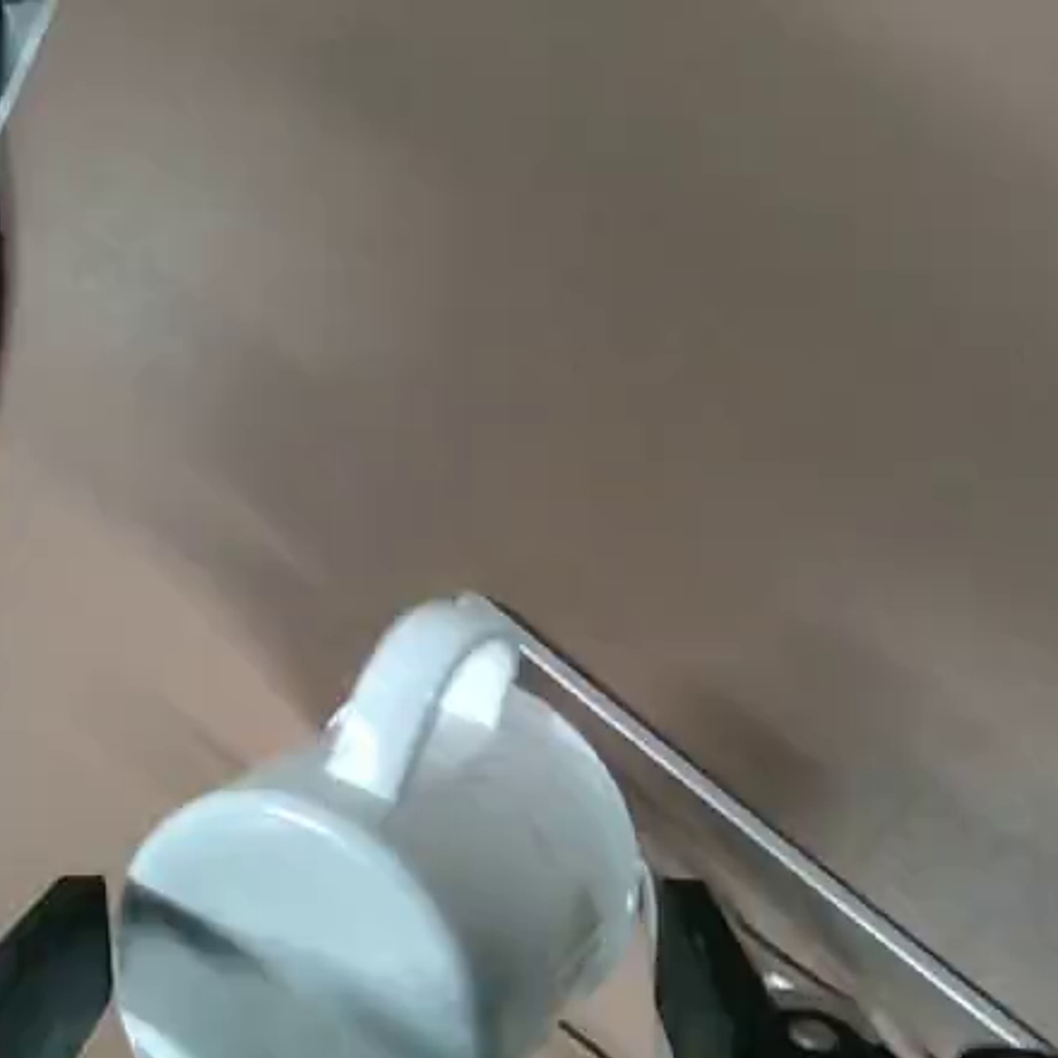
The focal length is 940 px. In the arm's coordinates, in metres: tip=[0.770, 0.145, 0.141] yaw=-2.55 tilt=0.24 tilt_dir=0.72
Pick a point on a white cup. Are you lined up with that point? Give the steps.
White cup: at (385, 905)
Where the gripper would land: (387, 892)
Error right in the image ≈ 0.005 m
Error up in the image ≈ 0.006 m
Image right, in the arm's axes = (cos(yaw), sin(yaw)) = (cos(-2.55), sin(-2.55)) = (-0.830, -0.558)
Image up, in the arm's axes = (-sin(yaw), cos(yaw)) = (0.558, -0.830)
Move = error right × image right + error up × image up = 0.005 × (-0.830, -0.558) + 0.006 × (0.558, -0.830) = (-0.001, -0.008) m
Target = tip + move = (0.770, 0.145) + (-0.001, -0.008) = (0.769, 0.137) m
Distance to move = √((-0.001)² + (-0.008)²) = 0.008 m
Lined up (within 0.02 m)? 0.008 < 0.02, so yes
